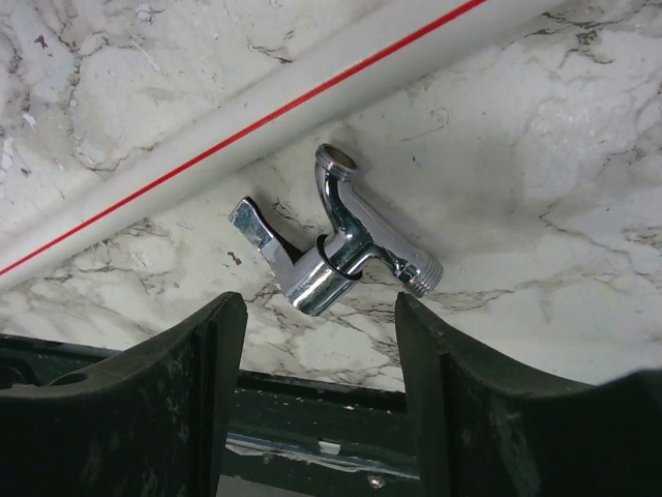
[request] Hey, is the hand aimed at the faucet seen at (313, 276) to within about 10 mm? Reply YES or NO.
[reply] NO
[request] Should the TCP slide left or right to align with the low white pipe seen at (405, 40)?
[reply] right
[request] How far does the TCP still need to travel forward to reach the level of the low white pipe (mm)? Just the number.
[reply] 49
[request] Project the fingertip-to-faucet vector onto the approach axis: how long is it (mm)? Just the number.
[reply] 28
